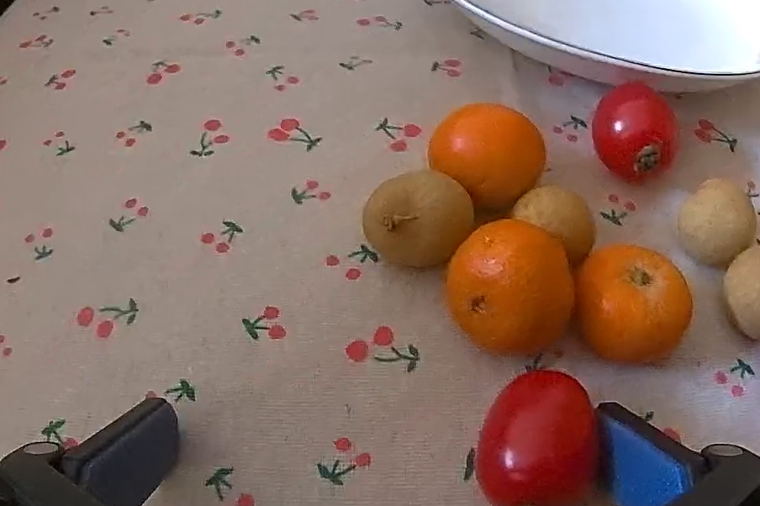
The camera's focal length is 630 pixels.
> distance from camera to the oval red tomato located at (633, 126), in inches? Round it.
Its depth is about 7 in.
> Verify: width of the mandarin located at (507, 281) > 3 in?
no
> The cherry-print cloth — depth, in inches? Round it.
The camera is 8 in from the cherry-print cloth.
